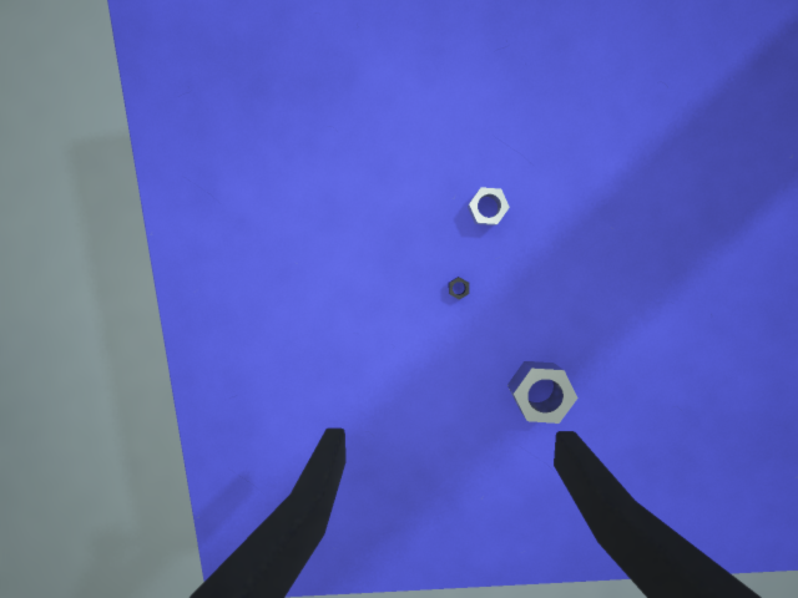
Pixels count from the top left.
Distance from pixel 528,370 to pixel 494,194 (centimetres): 8
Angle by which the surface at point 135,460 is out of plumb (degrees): 90
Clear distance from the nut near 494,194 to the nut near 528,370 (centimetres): 7
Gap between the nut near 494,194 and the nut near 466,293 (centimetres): 3
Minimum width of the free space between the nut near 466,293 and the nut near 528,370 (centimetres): 4
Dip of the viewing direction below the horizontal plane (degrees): 84
